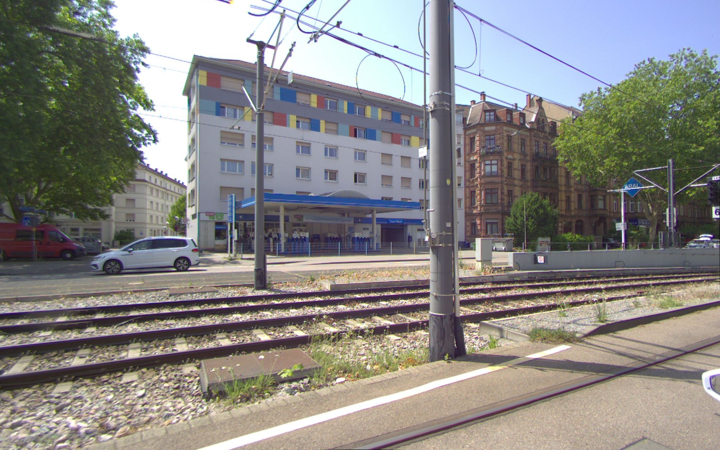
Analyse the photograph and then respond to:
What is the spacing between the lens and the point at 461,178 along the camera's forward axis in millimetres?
49984

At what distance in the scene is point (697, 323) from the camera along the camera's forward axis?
633 centimetres

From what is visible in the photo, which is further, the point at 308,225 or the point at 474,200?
the point at 474,200

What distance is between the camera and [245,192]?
1561 inches

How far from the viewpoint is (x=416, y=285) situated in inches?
499

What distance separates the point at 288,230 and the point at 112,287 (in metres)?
32.0

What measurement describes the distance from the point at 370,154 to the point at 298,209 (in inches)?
481

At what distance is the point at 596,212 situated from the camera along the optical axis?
193 ft

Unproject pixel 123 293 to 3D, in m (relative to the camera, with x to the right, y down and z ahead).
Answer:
(-6.38, 1.68, 9.86)

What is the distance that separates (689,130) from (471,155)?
21.6 metres

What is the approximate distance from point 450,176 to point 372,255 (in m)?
22.3

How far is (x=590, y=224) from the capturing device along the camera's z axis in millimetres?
59225

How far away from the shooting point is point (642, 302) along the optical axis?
7349mm

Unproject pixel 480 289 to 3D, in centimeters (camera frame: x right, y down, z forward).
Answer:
(378, 191, 1186)

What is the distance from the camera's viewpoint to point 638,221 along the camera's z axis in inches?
2512

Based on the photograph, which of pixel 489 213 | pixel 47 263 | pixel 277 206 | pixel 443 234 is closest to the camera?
pixel 443 234

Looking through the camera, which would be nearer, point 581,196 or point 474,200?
point 474,200

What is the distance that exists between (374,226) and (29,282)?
39.1 metres

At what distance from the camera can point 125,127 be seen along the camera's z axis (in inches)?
1277

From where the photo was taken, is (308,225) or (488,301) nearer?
(488,301)

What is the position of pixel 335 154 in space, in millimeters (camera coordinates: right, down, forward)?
(-3314, -8610, 45318)

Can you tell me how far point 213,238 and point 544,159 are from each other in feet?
142

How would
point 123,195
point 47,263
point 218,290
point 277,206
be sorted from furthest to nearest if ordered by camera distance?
point 123,195
point 277,206
point 47,263
point 218,290
